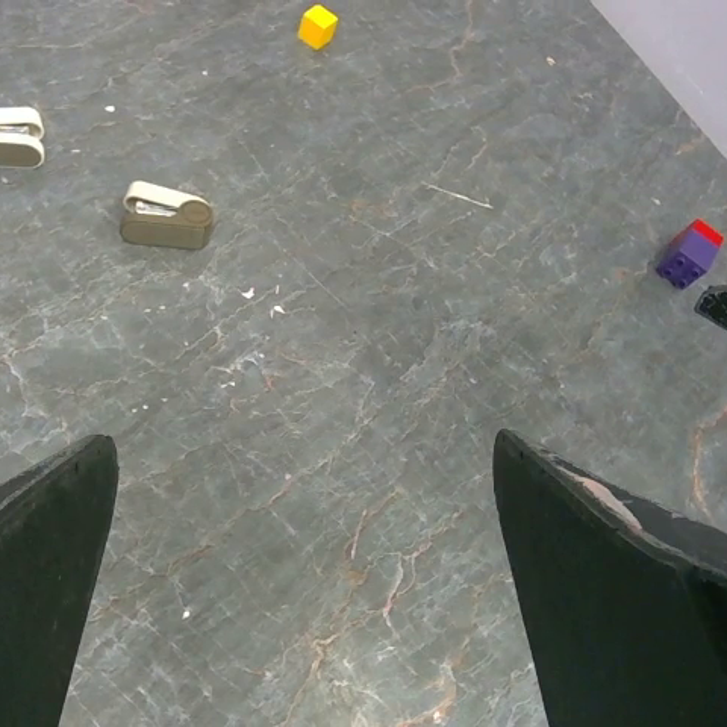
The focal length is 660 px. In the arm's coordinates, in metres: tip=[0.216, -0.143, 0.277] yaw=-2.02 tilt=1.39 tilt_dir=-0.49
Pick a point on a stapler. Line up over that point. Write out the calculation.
Stapler: at (168, 218)
Spot straight below the gripper: (197, 616)
Gap right in the image ≈ -0.043 m
Gap up in the image ≈ 0.262 m
Image right, in the arm's axes = (cos(yaw), sin(yaw)) = (cos(-2.02), sin(-2.02)) = (-0.434, -0.901)
Image up, in the arm's axes = (-sin(yaw), cos(yaw)) = (0.901, -0.434)
Move = gap right * image right + gap up * image up = -0.043 * (-0.434, -0.901) + 0.262 * (0.901, -0.434) = (0.255, -0.075) m
Goal = tip + move = (0.216, -0.143) + (0.255, -0.075) = (0.471, -0.218) m
Length of the move = sqrt(0.255^2 + (-0.075)^2) = 0.266 m
Lined up to begin with (within 0.02 m)? 0.266 >= 0.02, so no
